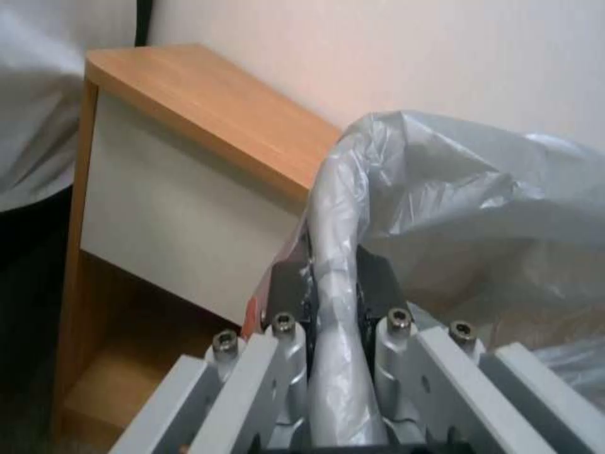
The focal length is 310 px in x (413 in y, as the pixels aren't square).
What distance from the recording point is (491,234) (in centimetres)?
18.0

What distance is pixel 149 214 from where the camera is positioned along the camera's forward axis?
1.099 feet

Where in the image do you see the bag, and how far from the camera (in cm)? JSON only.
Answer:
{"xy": [338, 251], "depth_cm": 12.5}

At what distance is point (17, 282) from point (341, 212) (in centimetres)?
59.1

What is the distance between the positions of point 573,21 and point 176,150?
27.90 inches

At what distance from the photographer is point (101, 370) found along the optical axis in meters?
0.482

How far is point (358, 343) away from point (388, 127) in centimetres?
9.4

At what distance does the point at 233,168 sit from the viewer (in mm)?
316

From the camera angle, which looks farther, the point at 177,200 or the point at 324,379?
the point at 177,200

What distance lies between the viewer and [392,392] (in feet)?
0.323

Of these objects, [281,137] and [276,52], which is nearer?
[281,137]

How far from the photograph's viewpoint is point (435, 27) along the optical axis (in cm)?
56.3

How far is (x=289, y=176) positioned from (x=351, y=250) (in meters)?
0.191

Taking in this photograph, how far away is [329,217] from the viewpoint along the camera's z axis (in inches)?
5.23

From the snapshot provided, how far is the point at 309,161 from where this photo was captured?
375 mm

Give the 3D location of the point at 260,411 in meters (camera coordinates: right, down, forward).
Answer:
(-0.011, 0.034, 0.077)

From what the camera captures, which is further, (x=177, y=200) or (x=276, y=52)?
(x=276, y=52)

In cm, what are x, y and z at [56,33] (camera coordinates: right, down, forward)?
(-26.8, -16.1, 32.7)
